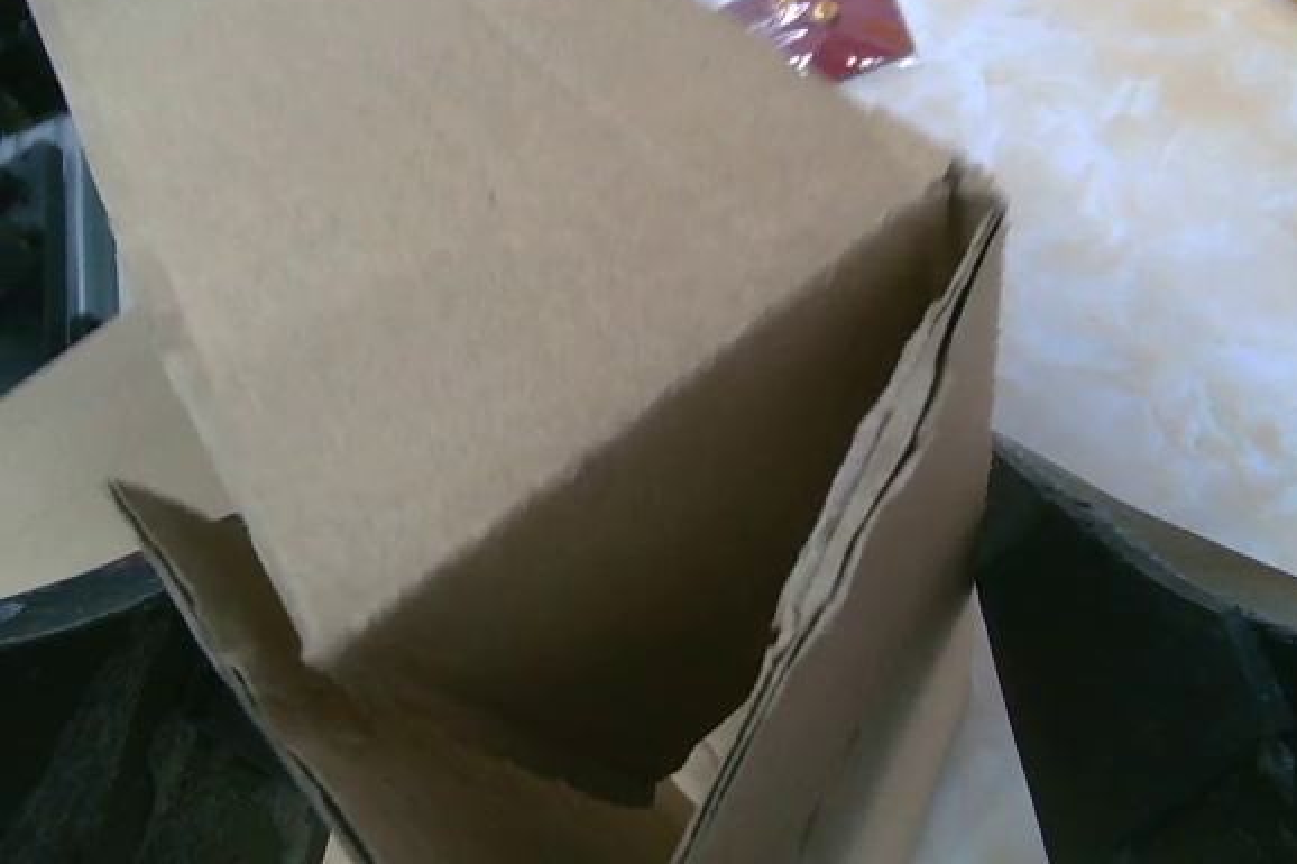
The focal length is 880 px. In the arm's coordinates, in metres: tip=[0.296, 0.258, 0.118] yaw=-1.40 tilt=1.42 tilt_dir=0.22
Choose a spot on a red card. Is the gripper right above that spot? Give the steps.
Red card: at (835, 16)
Where the gripper would land: (828, 595)
Gap right in the image ≈ 0.020 m
Gap up in the image ≈ 0.210 m
Image right, in the arm's axes = (cos(yaw), sin(yaw)) = (cos(-1.40), sin(-1.40)) = (0.170, -0.985)
Image up, in the arm's axes = (-sin(yaw), cos(yaw)) = (0.985, 0.170)
Move = gap right × image right + gap up × image up = 0.020 × (0.170, -0.985) + 0.210 × (0.985, 0.170) = (0.210, 0.016) m
New position = tip + move = (0.296, 0.258) + (0.210, 0.016) = (0.506, 0.274) m
Length of the move = √(0.210² + 0.016²) = 0.211 m
Lined up (within 0.02 m)? 0.211 ≥ 0.02, so no
